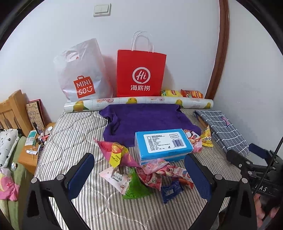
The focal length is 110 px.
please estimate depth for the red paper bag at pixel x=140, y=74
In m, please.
0.476

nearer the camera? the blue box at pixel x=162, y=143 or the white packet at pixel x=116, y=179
white packet

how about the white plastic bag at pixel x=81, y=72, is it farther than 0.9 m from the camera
No.

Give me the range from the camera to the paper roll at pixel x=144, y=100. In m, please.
0.504

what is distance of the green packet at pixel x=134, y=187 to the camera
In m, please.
0.199

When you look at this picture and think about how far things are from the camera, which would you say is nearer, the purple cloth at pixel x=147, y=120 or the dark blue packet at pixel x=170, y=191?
dark blue packet

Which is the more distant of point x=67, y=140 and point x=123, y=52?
point x=123, y=52

